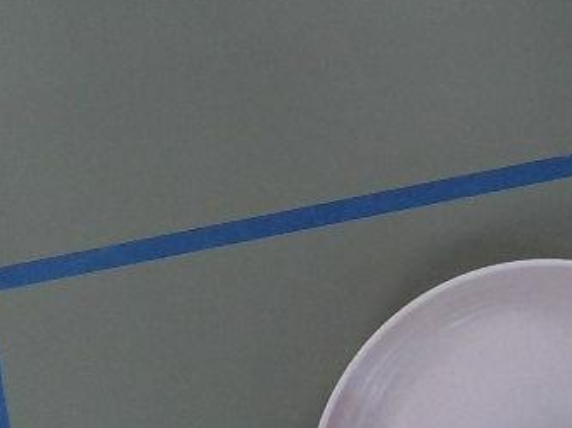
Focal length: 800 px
Q: Is there a plate in view?
A: yep
